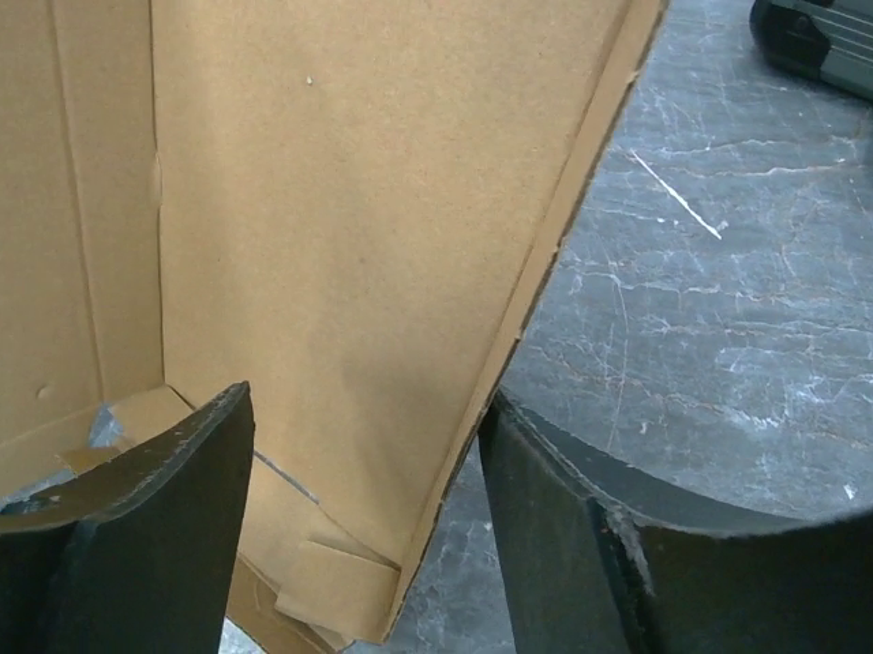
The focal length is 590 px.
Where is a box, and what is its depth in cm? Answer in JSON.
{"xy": [154, 200], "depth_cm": 19.8}
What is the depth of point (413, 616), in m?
0.207
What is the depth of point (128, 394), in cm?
23.5
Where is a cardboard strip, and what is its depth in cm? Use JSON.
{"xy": [336, 578], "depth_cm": 20.4}
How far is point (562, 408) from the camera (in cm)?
24.2
